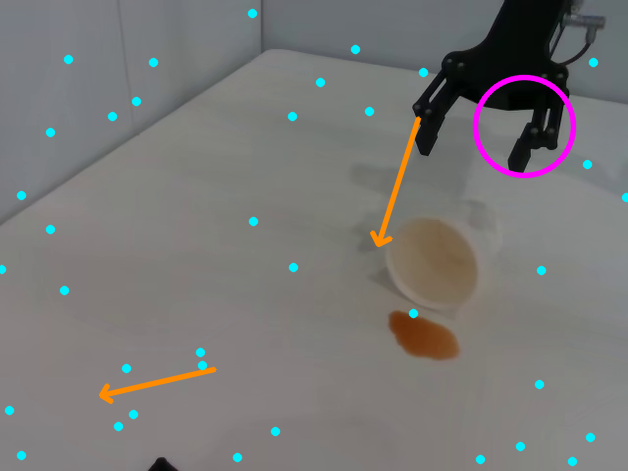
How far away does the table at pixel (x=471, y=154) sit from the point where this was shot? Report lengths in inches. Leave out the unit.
26.6
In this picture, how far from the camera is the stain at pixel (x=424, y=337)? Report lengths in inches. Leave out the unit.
16.4
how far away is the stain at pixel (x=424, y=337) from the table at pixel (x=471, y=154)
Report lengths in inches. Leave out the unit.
12.7
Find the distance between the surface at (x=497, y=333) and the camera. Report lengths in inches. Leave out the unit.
16.8
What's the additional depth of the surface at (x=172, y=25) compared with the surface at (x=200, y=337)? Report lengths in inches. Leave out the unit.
11.1
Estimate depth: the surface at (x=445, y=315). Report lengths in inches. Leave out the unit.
17.2
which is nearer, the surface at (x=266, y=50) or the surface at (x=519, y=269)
surface at (x=519, y=269)
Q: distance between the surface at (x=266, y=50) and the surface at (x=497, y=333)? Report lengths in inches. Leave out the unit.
26.6
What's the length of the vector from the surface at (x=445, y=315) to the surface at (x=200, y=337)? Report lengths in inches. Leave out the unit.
7.0
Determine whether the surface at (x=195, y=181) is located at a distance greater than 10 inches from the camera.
Yes.
